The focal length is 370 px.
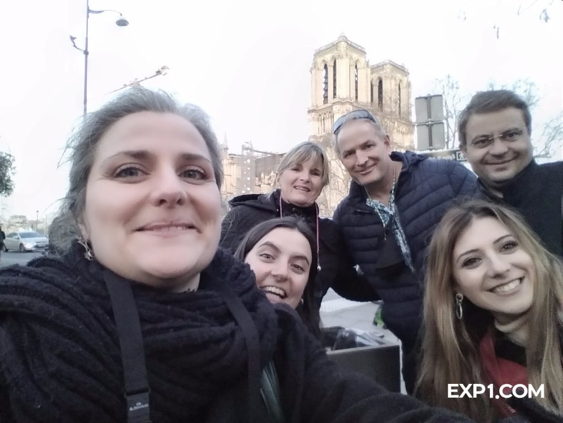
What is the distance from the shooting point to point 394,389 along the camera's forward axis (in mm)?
1791

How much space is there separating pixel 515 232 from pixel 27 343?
1691 mm

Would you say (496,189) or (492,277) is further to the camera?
(496,189)

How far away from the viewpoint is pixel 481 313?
1.57 meters

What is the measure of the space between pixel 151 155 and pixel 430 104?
5725mm

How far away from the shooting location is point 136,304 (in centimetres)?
88

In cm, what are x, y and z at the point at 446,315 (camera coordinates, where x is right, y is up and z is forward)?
(71, -45, 160)

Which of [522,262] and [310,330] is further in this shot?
[310,330]

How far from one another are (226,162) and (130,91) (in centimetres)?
45

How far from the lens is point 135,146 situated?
0.97 meters

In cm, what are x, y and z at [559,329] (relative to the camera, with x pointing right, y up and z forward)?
(101, -43, 135)

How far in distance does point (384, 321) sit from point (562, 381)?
3.29 feet

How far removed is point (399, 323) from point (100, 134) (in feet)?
5.87

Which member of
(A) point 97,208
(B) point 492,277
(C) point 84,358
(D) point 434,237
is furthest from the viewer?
(D) point 434,237

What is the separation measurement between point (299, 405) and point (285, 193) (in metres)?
1.62

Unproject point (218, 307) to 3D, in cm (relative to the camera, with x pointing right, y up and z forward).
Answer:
(-17, -26, 99)

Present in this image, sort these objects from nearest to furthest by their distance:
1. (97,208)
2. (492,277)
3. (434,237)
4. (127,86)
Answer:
(97,208)
(127,86)
(492,277)
(434,237)

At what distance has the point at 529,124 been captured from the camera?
178 centimetres

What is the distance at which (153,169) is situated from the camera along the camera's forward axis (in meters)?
0.97

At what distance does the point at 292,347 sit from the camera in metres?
1.08

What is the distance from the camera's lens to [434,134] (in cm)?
570

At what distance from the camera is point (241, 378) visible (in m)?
0.95
